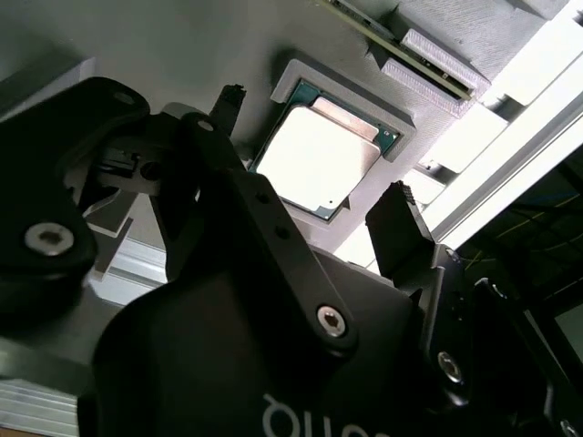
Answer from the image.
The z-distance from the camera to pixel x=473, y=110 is 15.6cm.
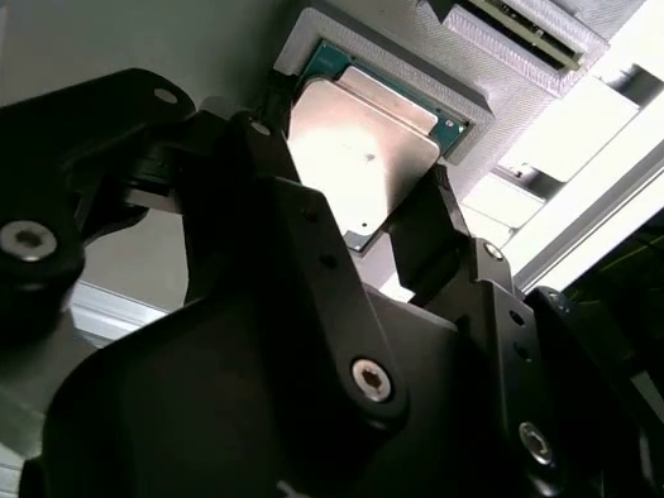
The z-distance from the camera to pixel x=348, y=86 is 12.7cm.
